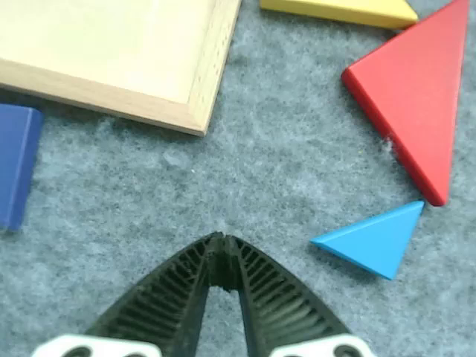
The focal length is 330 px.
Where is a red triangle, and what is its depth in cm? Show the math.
Position in the image: (404, 85)
Endpoints: (351, 91), (456, 103)
Size in pixels = √((456 − 351)² + (103 − 91)²) = 106 px
Physical size ≈ 4.4 cm
Distance = focal length × physical size ÷ size in pixels = 330 × 4.4 ÷ 106 = 13.7 cm
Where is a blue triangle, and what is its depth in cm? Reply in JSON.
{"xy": [374, 243], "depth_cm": 12.8}
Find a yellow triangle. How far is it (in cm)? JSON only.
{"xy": [390, 14], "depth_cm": 14.4}
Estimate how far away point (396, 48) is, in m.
0.14
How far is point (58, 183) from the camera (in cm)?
13.2
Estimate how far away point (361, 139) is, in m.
0.14
